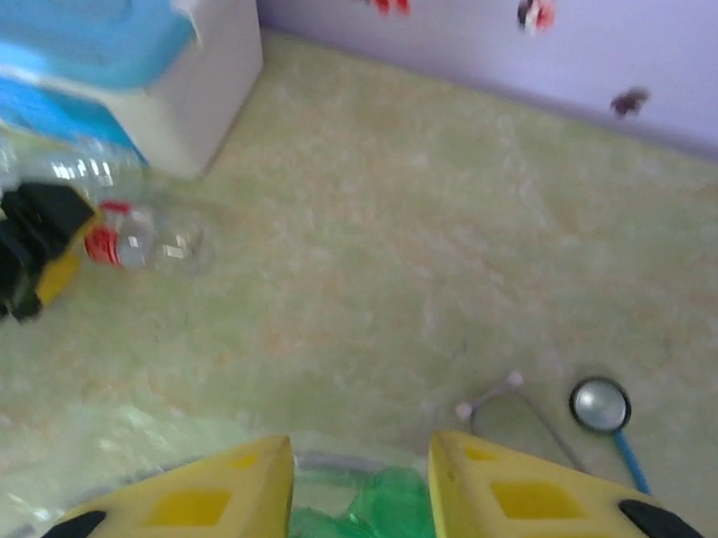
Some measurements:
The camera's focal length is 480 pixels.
**Any idea how far the surface at [317, 131] is from the surface at [436, 215] (millimeters)?**
164

**Any idea how far the surface at [255, 154] is from the surface at [292, 22] (millimeters)?**
196

**Any idea how far the surface at [310, 212] is from the surface at [500, 311] (millimeters)?**
211

**The surface at [310, 212]: less than 210mm from camera?**
no

**Is the surface at [255, 154] located more distant from the camera compared to the surface at [317, 377]?**
yes

